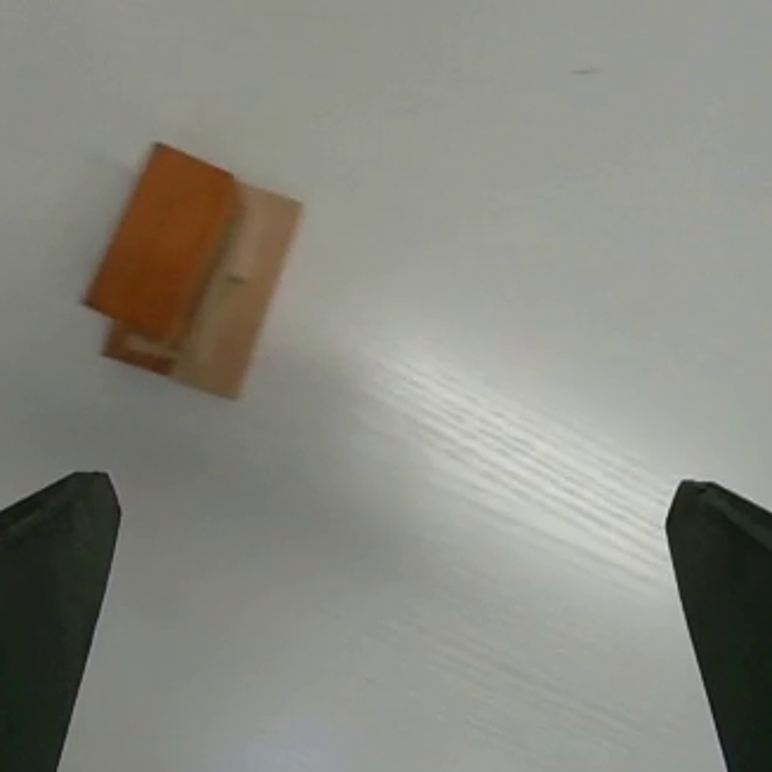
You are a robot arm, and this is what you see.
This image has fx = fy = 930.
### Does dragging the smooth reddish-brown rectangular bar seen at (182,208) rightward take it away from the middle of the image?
no

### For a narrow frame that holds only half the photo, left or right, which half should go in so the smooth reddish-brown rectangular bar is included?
left

